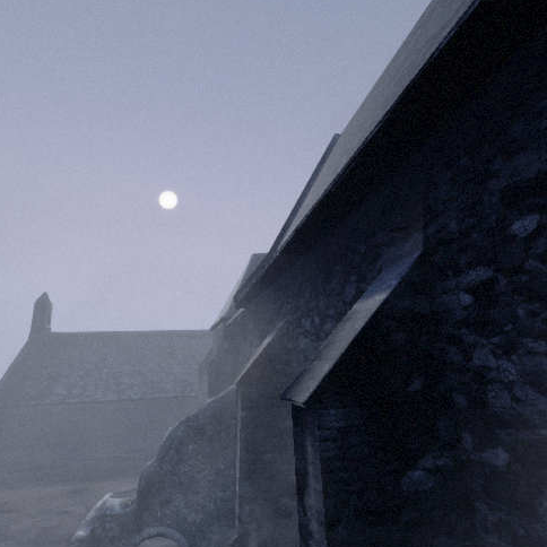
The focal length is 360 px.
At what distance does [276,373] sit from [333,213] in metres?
3.58

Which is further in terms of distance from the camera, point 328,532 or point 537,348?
point 328,532

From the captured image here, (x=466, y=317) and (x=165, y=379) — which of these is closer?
(x=466, y=317)

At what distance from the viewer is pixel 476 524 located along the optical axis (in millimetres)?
2671

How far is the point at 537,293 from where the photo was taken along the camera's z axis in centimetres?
219

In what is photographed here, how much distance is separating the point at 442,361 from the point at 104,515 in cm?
931

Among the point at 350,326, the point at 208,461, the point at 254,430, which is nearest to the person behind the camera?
the point at 350,326

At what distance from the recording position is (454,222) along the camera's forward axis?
2.82m

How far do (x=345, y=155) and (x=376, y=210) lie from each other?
446 centimetres

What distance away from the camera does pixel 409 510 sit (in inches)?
104

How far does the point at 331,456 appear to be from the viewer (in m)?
2.59

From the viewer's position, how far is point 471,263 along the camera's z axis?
8.74 feet

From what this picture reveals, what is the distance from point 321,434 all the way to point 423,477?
81 cm

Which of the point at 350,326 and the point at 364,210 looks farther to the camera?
the point at 364,210

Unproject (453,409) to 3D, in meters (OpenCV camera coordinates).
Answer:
(1.36, 1.02, 2.86)

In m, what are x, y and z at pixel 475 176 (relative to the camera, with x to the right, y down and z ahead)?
(1.43, -0.70, 2.62)

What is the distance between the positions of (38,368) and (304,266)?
113ft

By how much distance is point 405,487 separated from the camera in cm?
266

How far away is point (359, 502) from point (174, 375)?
33.1 metres

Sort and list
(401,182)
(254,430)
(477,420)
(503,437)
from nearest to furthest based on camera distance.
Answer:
1. (503,437)
2. (477,420)
3. (401,182)
4. (254,430)

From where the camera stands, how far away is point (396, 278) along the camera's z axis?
125 inches

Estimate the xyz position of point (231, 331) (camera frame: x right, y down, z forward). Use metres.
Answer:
(-2.31, 3.06, 19.43)

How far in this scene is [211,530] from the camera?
906 centimetres
